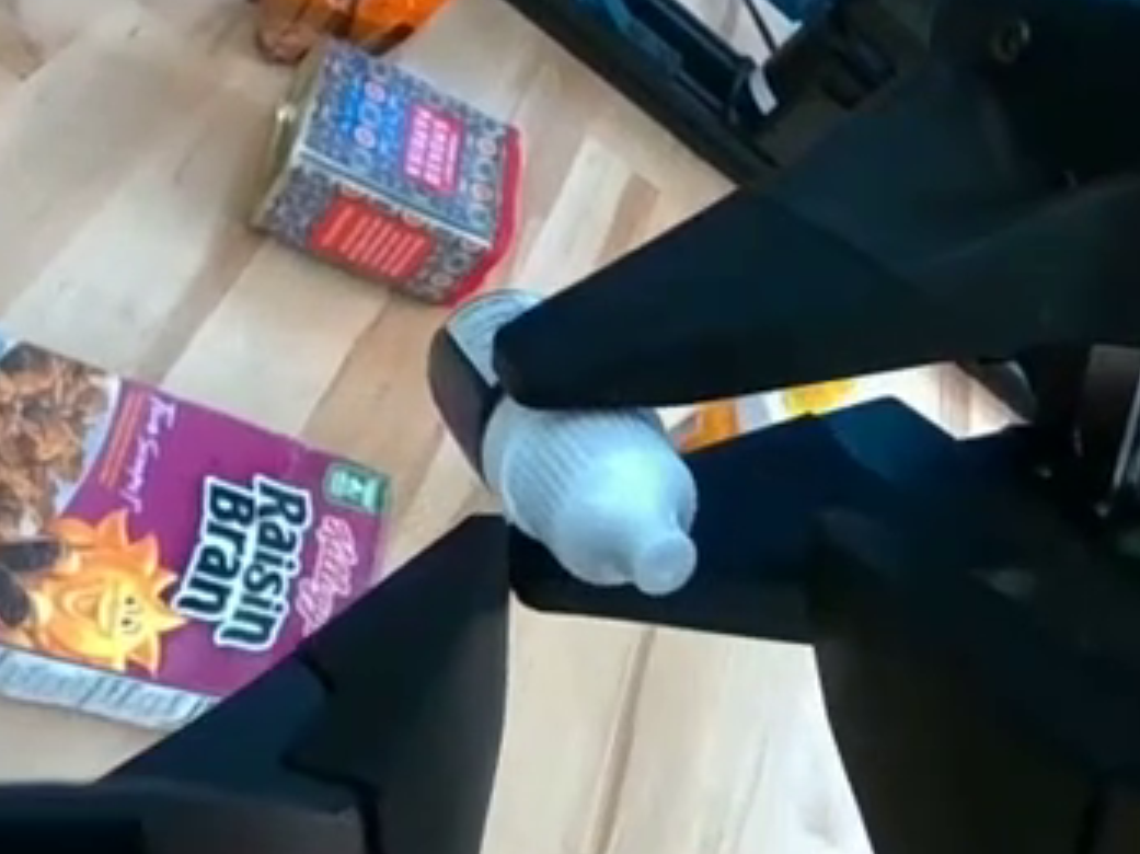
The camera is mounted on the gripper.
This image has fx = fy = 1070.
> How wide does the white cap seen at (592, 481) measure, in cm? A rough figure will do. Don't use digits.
Two centimetres.
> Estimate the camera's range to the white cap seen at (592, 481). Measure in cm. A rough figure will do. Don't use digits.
Ten centimetres.
